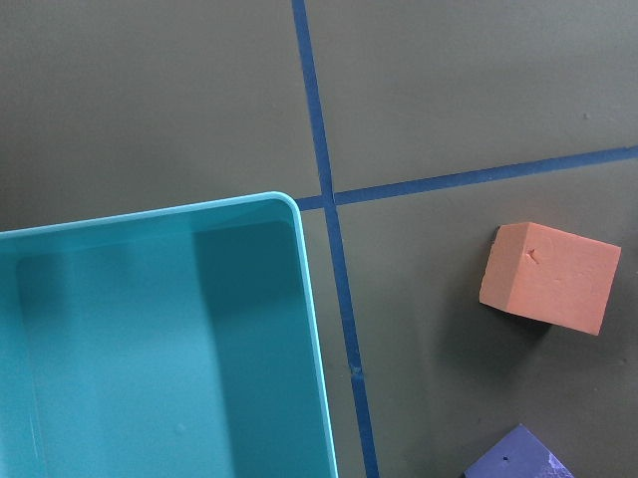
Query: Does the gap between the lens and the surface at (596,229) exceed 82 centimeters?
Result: No.
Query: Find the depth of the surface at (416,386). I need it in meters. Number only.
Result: 0.361
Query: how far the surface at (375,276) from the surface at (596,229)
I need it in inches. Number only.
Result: 6.9
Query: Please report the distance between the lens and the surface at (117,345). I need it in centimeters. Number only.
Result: 35.9
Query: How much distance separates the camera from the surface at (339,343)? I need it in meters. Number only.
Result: 0.360
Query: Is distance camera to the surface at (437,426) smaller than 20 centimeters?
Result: No.
